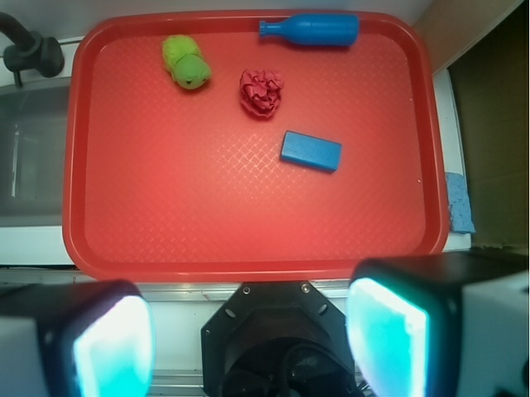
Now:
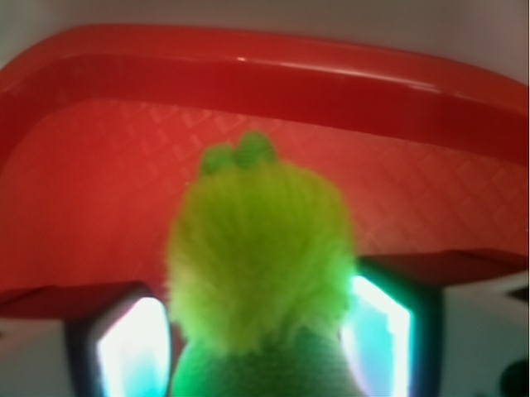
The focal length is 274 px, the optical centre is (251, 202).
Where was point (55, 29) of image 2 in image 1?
[107, 17]
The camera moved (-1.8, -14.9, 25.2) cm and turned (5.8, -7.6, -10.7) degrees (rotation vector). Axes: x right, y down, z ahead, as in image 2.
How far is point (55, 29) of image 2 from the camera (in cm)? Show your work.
In image 1: (107, 17)
Lens distortion: too large to triangulate
Depth ≈ 8.6 cm
